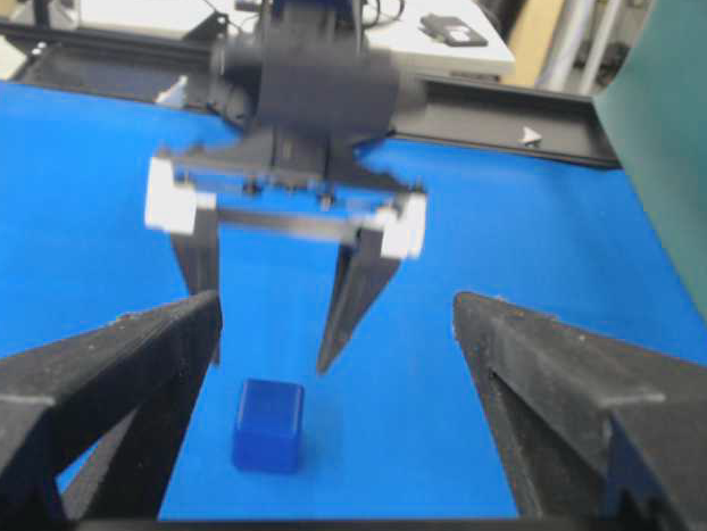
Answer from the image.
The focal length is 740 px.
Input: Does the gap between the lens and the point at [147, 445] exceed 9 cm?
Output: Yes
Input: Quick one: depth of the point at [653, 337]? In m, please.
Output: ~0.595 m
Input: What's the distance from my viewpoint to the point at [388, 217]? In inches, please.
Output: ~13.1 in
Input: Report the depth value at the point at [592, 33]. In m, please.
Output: ~2.408 m
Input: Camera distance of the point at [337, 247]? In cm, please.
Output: ~61.3 cm
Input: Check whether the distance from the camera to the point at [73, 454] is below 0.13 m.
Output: Yes
